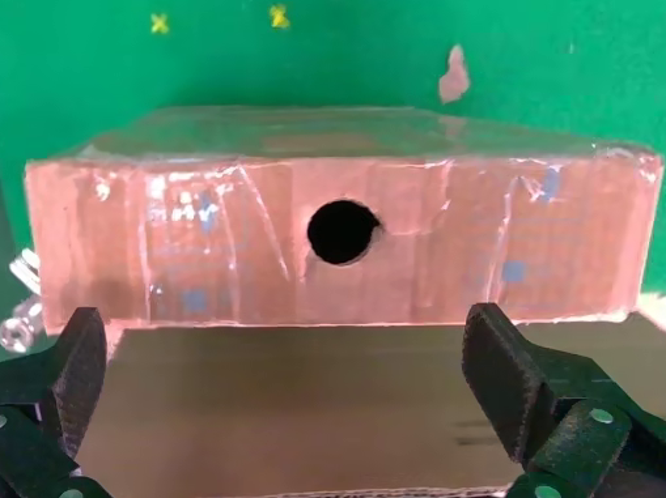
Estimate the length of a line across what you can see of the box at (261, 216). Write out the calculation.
True size ≈ 17.5 cm
Edge pixels: (31, 222), (654, 208)
Size in pixels = √((654 - 31)² + (222 - 208)²) = 623 px
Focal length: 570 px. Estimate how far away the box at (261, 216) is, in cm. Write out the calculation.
Distance from the camera = focal length · true size / size in pixels = 570 · 17.5 / 623 = 16.0 cm
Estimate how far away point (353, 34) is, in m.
0.352
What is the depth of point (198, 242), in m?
0.161
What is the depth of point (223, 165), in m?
0.154
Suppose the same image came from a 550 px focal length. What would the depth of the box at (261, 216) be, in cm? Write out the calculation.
Distance from the camera = focal length · true size / size in pixels = 550 · 17.5 / 623 = 15.4 cm
